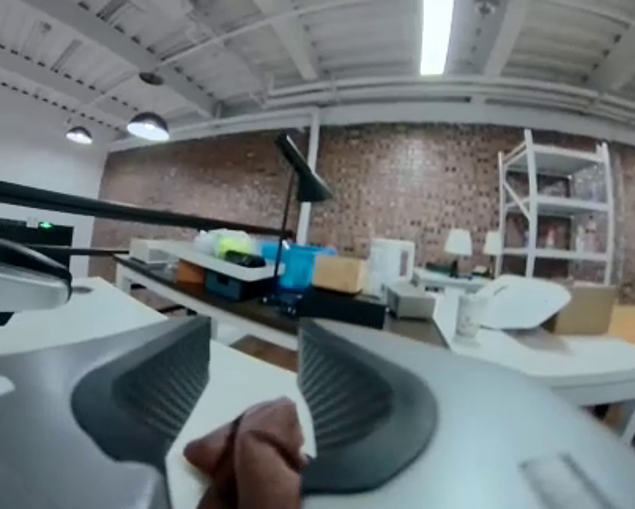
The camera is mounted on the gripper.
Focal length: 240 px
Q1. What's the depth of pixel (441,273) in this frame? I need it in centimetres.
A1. approx. 207.9 cm

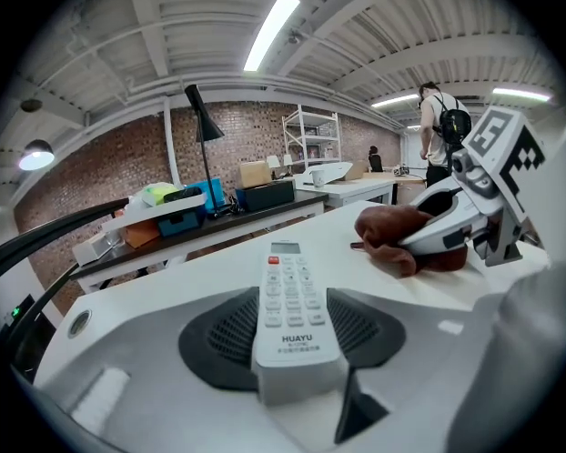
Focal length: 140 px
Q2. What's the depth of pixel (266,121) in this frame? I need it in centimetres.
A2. approx. 234.2 cm

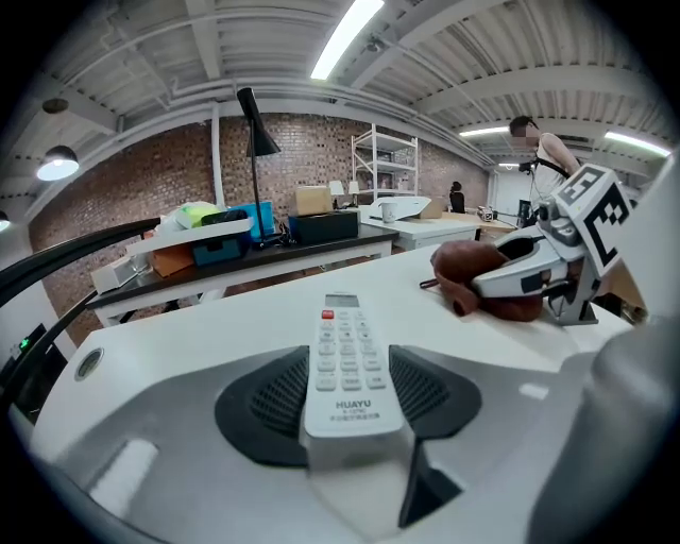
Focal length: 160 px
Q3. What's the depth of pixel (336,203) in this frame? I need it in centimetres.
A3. approx. 200.3 cm

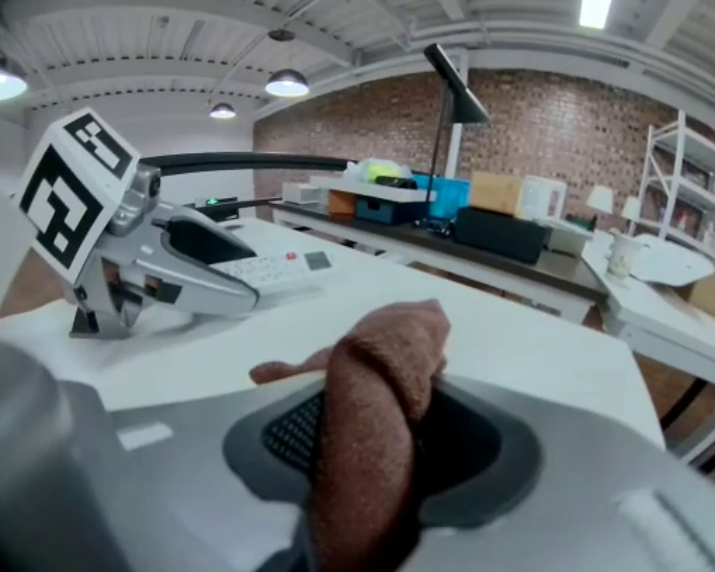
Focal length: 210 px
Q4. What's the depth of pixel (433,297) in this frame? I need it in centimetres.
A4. approx. 22.6 cm

